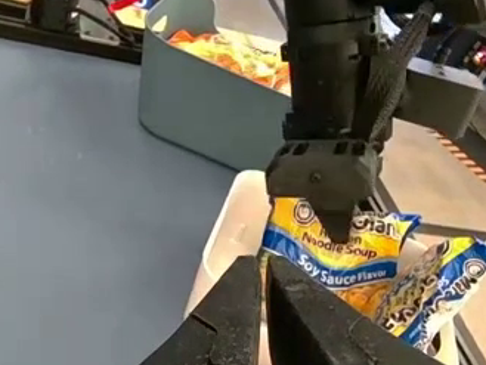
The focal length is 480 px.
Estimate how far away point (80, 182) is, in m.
0.450
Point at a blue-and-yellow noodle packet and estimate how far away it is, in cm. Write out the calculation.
Location: (352, 268)
Endpoints: (271, 212), (396, 267)
Apparent span = √((396 − 271)² + (267 − 212)²) = 137 px
Actual span ≈ 11.2 cm
Distance = focal length × actual span / apparent span = 480 × 11.2 / 137 = 39.2 cm
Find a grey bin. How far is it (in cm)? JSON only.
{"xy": [210, 111], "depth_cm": 48.7}
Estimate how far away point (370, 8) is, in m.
0.266
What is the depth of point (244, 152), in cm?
51.8
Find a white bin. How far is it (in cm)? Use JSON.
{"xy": [234, 241], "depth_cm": 38.8}
